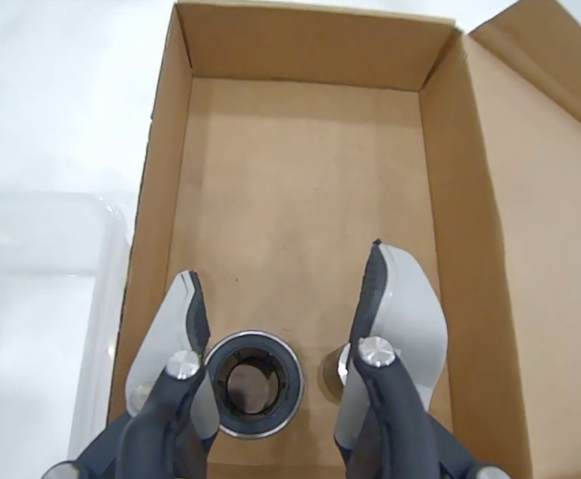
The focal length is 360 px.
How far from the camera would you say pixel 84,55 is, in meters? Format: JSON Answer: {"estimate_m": 0.328}
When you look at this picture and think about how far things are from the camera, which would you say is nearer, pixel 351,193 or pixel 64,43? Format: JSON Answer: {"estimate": "pixel 351,193"}
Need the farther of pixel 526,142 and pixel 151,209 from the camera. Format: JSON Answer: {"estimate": "pixel 526,142"}
